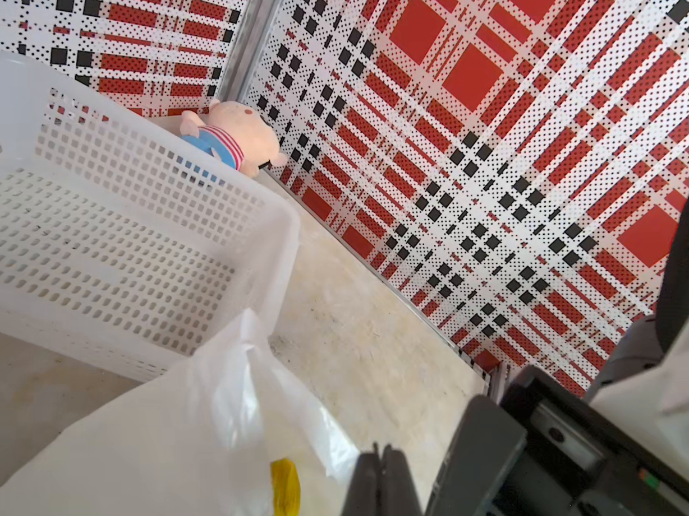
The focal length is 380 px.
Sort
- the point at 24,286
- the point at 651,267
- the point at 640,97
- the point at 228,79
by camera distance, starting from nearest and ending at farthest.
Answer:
1. the point at 24,286
2. the point at 640,97
3. the point at 651,267
4. the point at 228,79

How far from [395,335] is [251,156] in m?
0.362

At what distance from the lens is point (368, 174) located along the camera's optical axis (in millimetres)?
721

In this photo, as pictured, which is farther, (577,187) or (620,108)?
(577,187)

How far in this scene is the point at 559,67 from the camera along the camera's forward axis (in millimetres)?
523

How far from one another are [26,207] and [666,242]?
2.728 ft

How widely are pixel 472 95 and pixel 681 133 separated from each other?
29.4 cm

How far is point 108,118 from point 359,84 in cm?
38.9

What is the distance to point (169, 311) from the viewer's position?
0.441 m

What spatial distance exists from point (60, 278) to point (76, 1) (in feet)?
1.090

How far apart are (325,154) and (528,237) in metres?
0.405

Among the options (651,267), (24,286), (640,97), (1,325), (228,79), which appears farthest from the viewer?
(228,79)

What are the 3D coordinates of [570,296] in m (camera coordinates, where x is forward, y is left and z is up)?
(0.621, -0.394, -0.062)

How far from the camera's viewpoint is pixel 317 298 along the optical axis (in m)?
0.580

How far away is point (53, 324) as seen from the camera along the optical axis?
0.282 meters

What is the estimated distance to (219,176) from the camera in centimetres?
49.0

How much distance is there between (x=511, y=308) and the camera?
678 mm

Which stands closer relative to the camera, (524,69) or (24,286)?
(24,286)

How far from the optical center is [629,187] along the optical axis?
1.738ft

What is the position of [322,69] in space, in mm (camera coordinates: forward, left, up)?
(692, 35, 321)

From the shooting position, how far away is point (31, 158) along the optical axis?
18.43 inches

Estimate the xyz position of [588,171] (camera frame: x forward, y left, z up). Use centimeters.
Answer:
(54.8, -37.6, 12.4)
